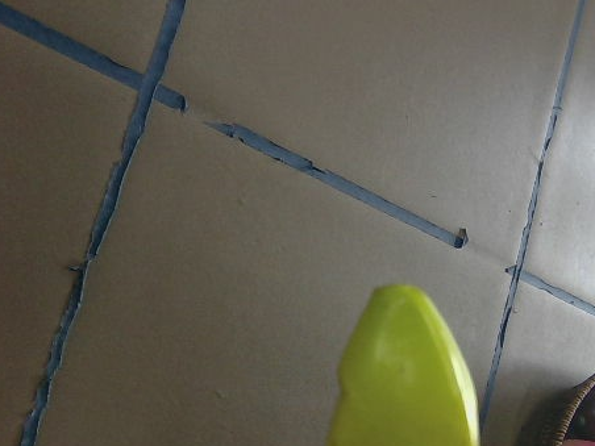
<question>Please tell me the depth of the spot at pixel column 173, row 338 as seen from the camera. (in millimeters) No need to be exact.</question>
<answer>About 382 millimeters</answer>
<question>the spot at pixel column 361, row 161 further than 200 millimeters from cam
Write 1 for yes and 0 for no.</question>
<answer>1</answer>
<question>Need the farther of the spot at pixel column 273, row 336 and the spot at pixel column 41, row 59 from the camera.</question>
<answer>The spot at pixel column 273, row 336</answer>
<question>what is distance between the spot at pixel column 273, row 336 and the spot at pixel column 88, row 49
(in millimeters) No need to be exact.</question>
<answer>About 213 millimeters</answer>
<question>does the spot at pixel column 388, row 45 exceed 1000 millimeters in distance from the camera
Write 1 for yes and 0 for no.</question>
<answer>0</answer>
